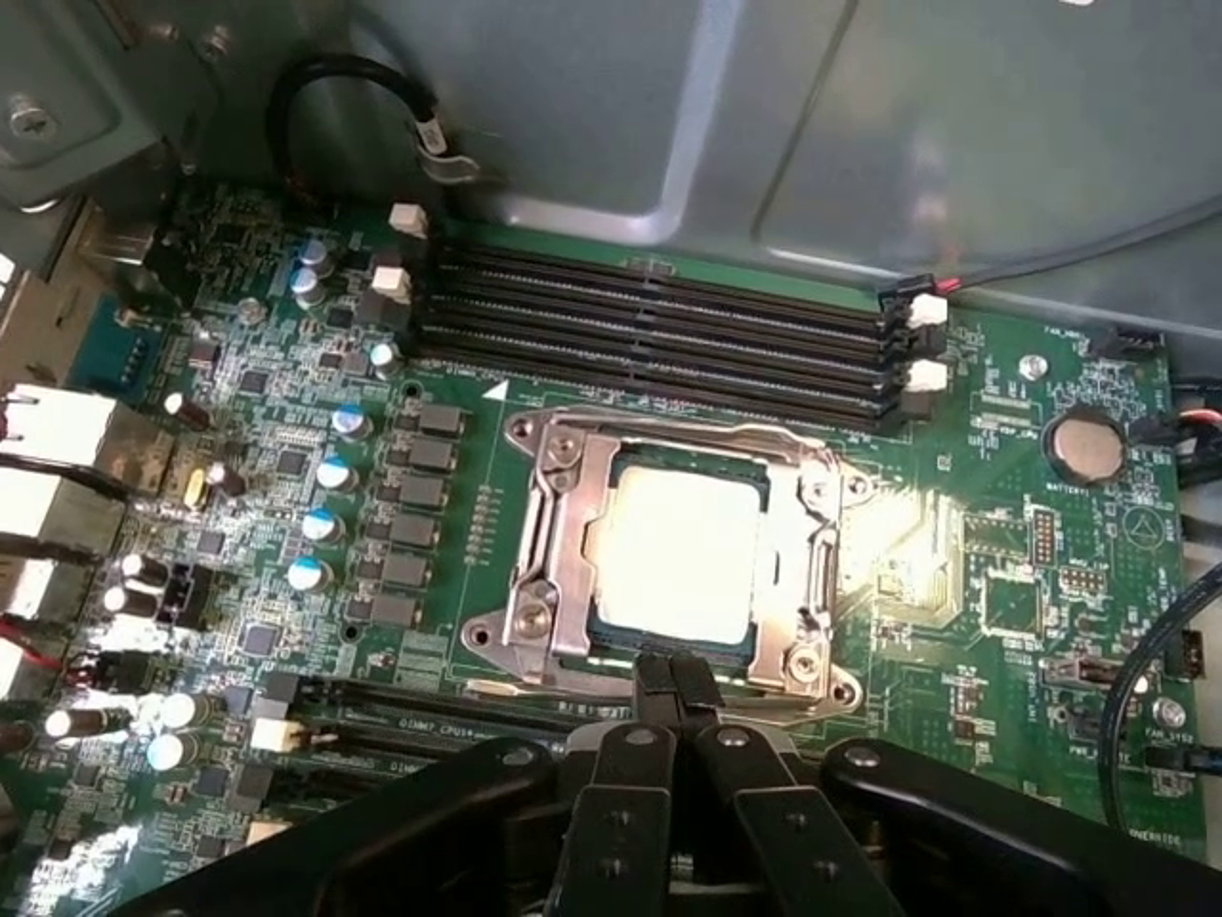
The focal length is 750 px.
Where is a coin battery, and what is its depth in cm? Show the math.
Location: (1087, 446)
Opposite edges: (1061, 415), (1114, 478)
Span in the image = sqrt((1114 - 1061)^2 + (478 - 415)^2) = 82 px
Actual span: about 2.2 cm
Distance = focal length * actual span / span in the image = 750 * 2.2 / 82 = 20.1 cm
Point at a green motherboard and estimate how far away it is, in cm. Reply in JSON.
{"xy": [995, 554], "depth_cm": 20.5}
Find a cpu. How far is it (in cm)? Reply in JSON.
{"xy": [678, 554], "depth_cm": 19.1}
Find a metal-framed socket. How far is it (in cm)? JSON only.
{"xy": [545, 480], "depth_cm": 19.8}
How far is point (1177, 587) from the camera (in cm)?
20.7
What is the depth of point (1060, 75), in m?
0.149
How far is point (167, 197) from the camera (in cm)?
21.5
